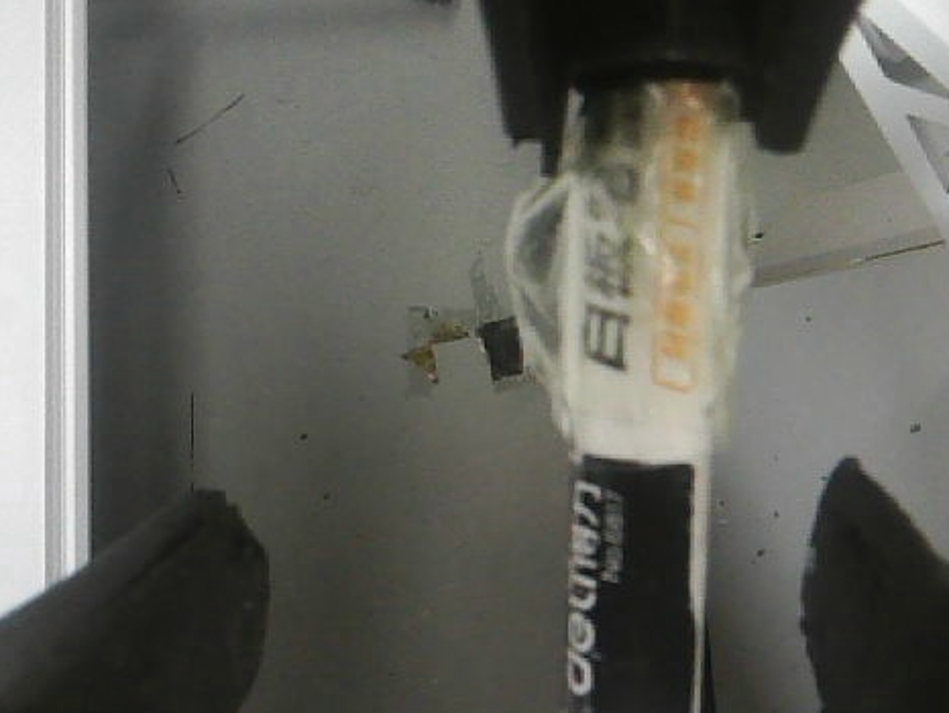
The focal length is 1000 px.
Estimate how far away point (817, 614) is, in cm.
11.3
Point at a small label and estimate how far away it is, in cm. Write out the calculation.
Location: (632, 508)
Edges: (569, 596), (690, 599)
Apparent size = sqrt((690 - 569)^2 + (599 - 596)^2) = 121 px
Actual size: about 1.3 cm
Depth = focal length * actual size / apparent size = 1000 * 1.3 / 121 = 10.7 cm
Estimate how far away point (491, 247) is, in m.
1.087
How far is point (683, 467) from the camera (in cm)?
10.4
